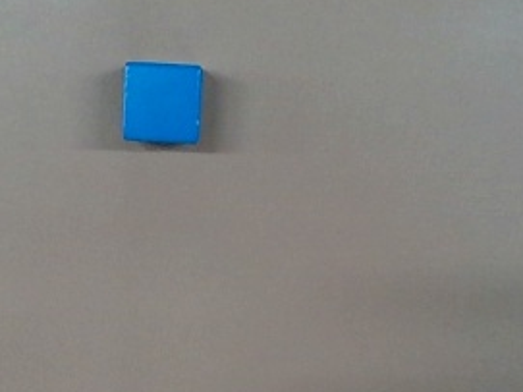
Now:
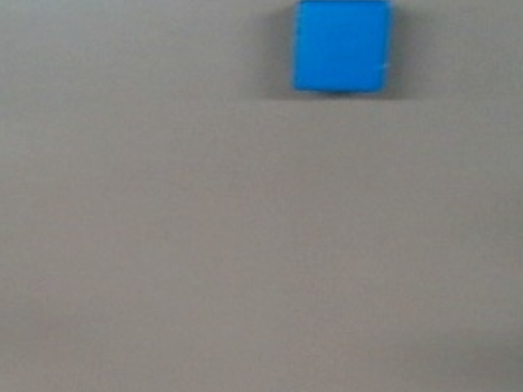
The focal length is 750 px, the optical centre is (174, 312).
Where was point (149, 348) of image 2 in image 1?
out of view
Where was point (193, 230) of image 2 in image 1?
[34, 269]
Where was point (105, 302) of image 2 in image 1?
out of view
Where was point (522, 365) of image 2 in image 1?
[330, 386]
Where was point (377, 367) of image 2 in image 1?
out of view
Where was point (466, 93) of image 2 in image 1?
[270, 148]
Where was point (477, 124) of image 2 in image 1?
[281, 175]
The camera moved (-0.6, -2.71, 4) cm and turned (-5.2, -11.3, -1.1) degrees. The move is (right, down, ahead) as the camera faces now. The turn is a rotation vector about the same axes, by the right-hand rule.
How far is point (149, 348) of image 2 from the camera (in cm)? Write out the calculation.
In image 1: out of view, so can't triangulate
Estimated depth ~ 56.8 cm
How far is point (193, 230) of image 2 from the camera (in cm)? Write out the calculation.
In image 1: (34, 269)
Lens distortion: small
With the camera's turn undone = (34, 269) rotated by (5.2, 11.3, 1.1) degrees = (184, 200)
Disparity in y = 200 - 230 = -30 px
Pixels from centre = 200 - 312 = -112 px
Depth = (focal length * move down - pixels from centre * move ahead) / disparity = (750 * (-2.71) - (-112) * 4) / (-30) = (-2032.5 - (-448)) / (-30) = -1584.5 / (-30) = 52.8 cm
